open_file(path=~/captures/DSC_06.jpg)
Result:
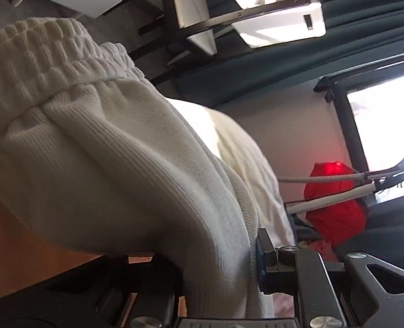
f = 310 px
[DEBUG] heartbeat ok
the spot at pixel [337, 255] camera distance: 1.525 meters
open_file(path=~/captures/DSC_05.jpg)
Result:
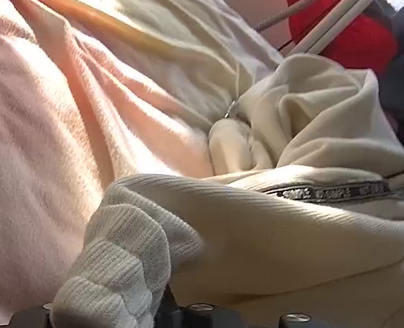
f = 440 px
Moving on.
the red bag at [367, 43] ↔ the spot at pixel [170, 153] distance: 1.179 meters
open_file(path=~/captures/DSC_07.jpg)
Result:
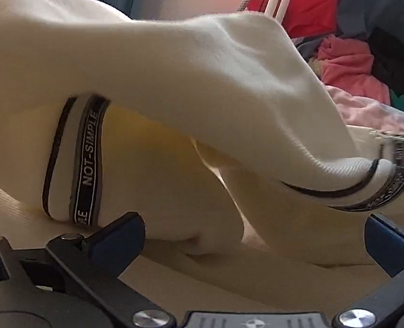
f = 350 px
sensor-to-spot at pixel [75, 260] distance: 0.087 meters
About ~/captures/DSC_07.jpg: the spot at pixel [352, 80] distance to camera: 1.260 meters
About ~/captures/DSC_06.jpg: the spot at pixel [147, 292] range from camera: 0.075 meters
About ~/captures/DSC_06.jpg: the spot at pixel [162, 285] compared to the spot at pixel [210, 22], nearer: the spot at pixel [162, 285]
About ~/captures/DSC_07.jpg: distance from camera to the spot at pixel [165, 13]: 1.653 meters
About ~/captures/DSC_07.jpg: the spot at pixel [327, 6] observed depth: 1.166 meters
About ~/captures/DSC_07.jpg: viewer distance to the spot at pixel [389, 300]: 0.063 meters
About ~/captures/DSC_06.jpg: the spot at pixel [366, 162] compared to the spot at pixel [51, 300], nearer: the spot at pixel [51, 300]
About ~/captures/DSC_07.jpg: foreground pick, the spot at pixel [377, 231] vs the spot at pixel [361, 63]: the spot at pixel [377, 231]
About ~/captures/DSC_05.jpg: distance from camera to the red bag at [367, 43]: 1.293 meters
